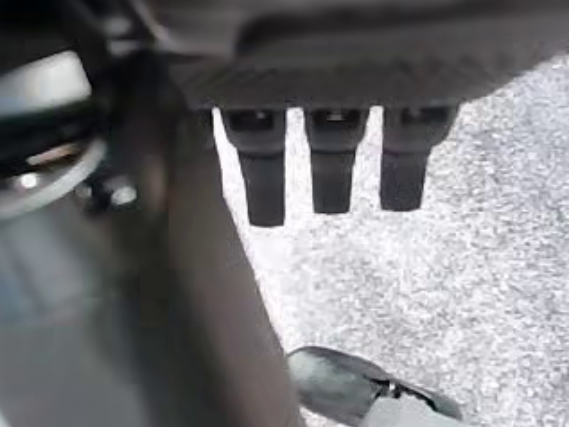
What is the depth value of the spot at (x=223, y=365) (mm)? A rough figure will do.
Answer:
62 mm.
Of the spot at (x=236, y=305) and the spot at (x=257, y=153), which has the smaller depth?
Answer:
The spot at (x=236, y=305).
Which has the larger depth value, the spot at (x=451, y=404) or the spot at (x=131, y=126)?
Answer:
The spot at (x=451, y=404).
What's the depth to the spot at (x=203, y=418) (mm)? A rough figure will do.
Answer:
61 mm.
